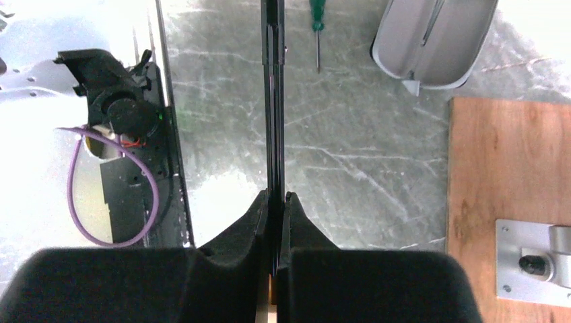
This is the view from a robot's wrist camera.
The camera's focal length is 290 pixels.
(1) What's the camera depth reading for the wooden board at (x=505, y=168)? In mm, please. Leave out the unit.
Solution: 400
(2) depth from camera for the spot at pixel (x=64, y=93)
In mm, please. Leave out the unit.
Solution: 306
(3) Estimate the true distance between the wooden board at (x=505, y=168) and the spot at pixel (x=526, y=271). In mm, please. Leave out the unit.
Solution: 135
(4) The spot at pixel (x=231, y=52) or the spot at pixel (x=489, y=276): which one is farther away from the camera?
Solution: spot at pixel (x=231, y=52)
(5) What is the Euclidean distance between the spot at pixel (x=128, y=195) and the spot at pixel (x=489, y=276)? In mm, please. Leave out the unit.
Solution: 526
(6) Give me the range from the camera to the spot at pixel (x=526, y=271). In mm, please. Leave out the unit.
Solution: 344
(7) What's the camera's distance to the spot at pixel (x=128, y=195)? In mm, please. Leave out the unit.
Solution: 451
